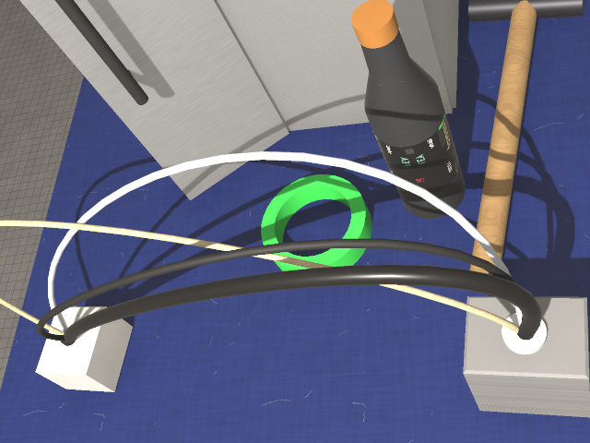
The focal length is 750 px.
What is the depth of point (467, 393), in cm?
60.3
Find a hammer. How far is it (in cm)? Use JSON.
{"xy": [509, 106], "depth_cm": 69.7}
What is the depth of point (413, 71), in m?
0.56
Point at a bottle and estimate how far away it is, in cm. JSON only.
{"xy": [407, 113], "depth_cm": 57.4}
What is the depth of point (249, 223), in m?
0.76
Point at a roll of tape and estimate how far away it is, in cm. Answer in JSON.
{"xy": [310, 194], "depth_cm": 73.8}
